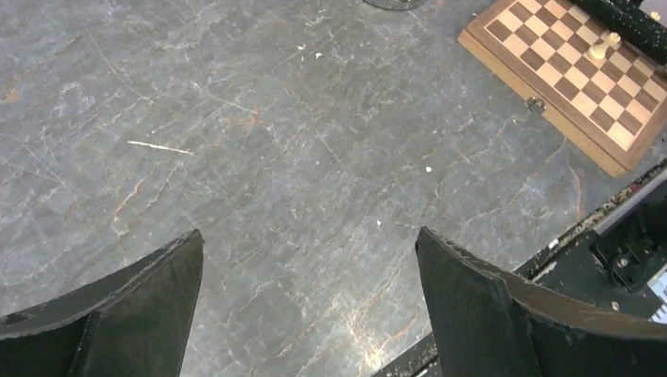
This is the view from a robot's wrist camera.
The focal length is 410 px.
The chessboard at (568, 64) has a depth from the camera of 0.59 meters.
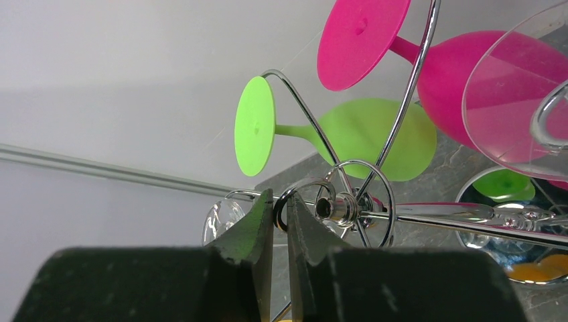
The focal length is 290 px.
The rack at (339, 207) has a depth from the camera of 0.16 meters.
